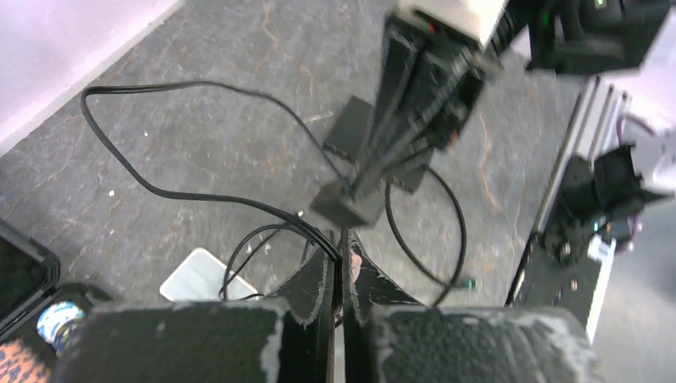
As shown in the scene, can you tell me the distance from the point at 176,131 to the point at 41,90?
0.639ft

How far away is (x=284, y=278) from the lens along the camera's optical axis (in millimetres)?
463

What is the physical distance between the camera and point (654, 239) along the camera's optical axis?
57.5 cm

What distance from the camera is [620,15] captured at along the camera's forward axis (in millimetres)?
230

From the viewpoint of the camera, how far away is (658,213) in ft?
1.952

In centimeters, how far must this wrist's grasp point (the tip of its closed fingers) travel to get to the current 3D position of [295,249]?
34.3

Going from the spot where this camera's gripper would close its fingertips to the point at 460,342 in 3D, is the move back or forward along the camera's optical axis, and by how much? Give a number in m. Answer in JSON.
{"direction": "back", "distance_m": 0.118}

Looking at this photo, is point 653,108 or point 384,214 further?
point 653,108

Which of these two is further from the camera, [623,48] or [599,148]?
[599,148]

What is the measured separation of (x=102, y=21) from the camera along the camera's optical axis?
0.519 metres

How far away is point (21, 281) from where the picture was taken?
1.197 feet

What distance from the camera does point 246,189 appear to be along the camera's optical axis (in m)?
0.500

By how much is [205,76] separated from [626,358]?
76.7cm

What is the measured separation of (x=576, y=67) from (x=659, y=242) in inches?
20.16

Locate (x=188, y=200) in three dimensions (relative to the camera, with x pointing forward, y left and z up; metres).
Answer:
(0.481, 0.217, -0.011)

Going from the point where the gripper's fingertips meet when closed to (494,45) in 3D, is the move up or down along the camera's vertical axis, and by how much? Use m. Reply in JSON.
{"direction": "up", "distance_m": 0.122}

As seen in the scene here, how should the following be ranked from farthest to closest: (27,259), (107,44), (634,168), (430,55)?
(107,44) → (634,168) → (27,259) → (430,55)

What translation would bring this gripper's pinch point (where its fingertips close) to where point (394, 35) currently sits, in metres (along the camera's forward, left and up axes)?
(0.060, -0.033, 0.114)

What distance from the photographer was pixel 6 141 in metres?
0.472

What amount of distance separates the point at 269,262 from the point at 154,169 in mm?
214

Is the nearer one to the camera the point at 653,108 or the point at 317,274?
the point at 317,274

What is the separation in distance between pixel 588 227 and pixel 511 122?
0.706 ft

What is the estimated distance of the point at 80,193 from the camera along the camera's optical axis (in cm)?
46.2

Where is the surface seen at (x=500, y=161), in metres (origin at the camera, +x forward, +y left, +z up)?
(0.586, -0.268, 0.053)

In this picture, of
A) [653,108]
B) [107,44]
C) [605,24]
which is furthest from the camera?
[653,108]

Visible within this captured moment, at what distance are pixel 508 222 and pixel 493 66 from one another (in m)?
0.403

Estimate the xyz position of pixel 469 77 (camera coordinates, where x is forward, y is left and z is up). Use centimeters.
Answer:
(21.6, -7.9, 7.2)
